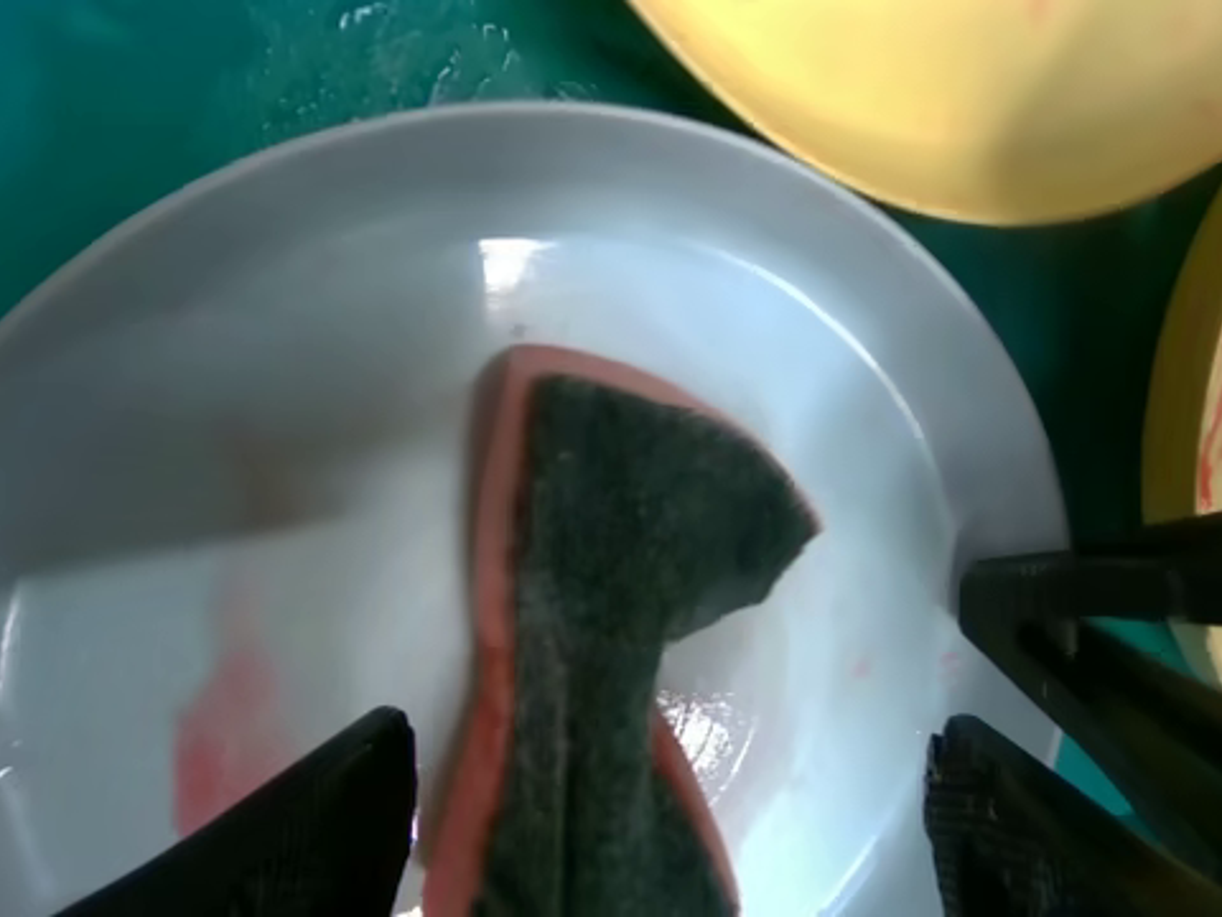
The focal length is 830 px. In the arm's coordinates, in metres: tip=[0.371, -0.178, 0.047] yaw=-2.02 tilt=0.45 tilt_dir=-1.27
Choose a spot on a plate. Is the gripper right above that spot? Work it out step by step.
Plate: at (159, 523)
Spot straight below the gripper: (621, 686)
Gap right in the picture: about -0.061 m
Gap up in the picture: about 0.020 m
Picture right, in the arm's axes = (cos(yaw), sin(yaw)) = (cos(-2.02), sin(-2.02)) = (-0.434, -0.901)
Picture up, in the arm's axes = (-sin(yaw), cos(yaw)) = (0.901, -0.434)
Move = gap right * picture right + gap up * picture up = -0.061 * (-0.434, -0.901) + 0.020 * (0.901, -0.434) = (0.044, 0.046) m
New position = tip + move = (0.371, -0.178) + (0.044, 0.046) = (0.415, -0.132) m
Length of the move = sqrt(0.044^2 + 0.046^2) = 0.064 m
Lined up (within 0.02 m)? 0.064 >= 0.02, so no
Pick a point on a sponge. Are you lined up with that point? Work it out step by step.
Sponge: at (647, 523)
Spot straight below the gripper: (621, 686)
Gap right in the picture: about 0.004 m
Gap up in the picture: about 0.022 m
Picture right, in the arm's axes = (cos(yaw), sin(yaw)) = (cos(-2.02), sin(-2.02)) = (-0.434, -0.901)
Picture up, in the arm's axes = (-sin(yaw), cos(yaw)) = (0.901, -0.434)
Move = gap right * picture right + gap up * picture up = 0.004 * (-0.434, -0.901) + 0.022 * (0.901, -0.434) = (0.018, -0.013) m
New position = tip + move = (0.371, -0.178) + (0.018, -0.013) = (0.389, -0.191) m
Length of the move = sqrt(0.018^2 + (-0.013)^2) = 0.022 m
Lined up (within 0.02 m)? 0.022 >= 0.02, so no
